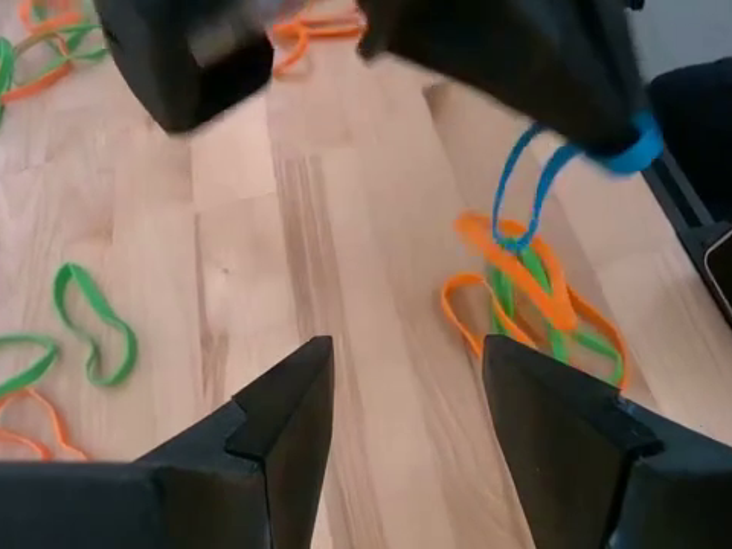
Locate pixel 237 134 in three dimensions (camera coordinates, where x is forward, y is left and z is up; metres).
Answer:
(0.292, 0.076, 0.083)

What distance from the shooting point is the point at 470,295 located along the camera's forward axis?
22.9cm

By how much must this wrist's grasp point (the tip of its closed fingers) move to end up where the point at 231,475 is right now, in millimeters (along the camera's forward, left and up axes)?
(-61, 23, 0)

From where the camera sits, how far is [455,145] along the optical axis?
271 mm

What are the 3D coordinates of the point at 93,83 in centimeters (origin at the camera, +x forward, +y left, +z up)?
(32.9, 18.3, 12.9)

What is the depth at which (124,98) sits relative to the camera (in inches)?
12.54

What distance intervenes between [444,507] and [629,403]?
0.14 m

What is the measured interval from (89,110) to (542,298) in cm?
29.9

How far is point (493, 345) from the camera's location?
10.1 cm

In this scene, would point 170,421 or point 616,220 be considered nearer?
point 170,421

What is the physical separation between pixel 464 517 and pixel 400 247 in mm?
123

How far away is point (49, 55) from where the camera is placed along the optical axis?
0.35 m

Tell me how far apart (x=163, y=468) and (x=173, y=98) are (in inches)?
3.63

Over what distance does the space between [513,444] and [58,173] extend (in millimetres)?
309

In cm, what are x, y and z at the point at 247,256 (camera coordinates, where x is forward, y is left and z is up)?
(25.2, 6.0, 0.9)

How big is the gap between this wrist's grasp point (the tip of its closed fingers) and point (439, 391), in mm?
108

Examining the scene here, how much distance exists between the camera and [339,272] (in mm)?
242

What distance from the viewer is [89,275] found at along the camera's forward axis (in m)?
0.26

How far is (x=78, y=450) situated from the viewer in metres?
0.21

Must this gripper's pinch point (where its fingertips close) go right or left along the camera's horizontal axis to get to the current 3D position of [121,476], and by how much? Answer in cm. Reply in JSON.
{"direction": "left", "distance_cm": 2.7}

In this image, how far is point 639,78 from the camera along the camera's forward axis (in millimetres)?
127

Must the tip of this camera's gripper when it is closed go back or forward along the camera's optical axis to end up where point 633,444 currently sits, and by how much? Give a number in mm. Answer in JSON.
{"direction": "back", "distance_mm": 49}

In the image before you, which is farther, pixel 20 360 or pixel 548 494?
pixel 20 360

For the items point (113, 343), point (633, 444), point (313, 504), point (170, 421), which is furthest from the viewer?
point (113, 343)

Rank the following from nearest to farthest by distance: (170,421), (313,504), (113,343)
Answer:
(313,504) < (170,421) < (113,343)

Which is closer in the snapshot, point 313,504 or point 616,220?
point 313,504

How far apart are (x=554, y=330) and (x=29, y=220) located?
288mm
